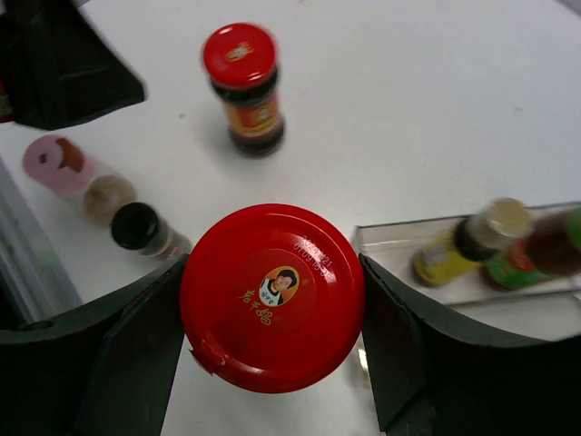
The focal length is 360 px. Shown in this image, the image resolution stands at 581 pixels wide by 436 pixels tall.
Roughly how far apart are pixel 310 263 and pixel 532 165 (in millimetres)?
394

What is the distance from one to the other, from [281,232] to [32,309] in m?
0.380

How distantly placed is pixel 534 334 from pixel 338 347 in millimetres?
327

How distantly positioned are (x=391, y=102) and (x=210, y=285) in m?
0.384

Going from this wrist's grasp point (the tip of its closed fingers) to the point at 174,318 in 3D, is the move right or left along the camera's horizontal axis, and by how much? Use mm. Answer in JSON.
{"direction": "left", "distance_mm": 34}

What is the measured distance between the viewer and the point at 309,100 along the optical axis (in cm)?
43.8

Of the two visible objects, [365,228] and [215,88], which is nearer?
[215,88]

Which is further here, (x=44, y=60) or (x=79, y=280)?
(x=79, y=280)

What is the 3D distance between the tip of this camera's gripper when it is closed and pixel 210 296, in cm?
3.6

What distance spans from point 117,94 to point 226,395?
0.280m

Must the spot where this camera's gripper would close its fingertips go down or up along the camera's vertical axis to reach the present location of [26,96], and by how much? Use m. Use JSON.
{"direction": "up", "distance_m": 0.079}

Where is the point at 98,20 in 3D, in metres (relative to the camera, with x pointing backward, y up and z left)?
(-0.494, 0.285, 0.270)

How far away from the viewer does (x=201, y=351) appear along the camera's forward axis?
118mm

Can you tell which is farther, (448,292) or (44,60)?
(448,292)

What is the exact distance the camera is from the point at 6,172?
43.3cm

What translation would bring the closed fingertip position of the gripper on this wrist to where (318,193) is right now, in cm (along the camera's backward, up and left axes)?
(-25.2, 5.0, -3.7)

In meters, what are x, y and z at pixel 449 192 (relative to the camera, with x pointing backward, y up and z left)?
(-0.395, 0.035, -0.177)

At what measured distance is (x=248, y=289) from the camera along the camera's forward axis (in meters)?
0.121

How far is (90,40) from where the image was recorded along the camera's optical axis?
0.195 m

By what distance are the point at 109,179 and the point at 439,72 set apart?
0.410 meters

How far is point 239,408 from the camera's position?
33.9cm

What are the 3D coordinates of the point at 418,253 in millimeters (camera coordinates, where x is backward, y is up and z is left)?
(-350, -30, -126)

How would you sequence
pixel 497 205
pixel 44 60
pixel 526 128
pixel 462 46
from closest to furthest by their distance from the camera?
pixel 44 60
pixel 497 205
pixel 526 128
pixel 462 46

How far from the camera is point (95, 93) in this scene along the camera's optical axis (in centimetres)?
20.4

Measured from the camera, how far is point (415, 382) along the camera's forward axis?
84 mm

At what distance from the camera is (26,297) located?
0.378m

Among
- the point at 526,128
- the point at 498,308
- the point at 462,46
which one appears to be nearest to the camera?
the point at 498,308
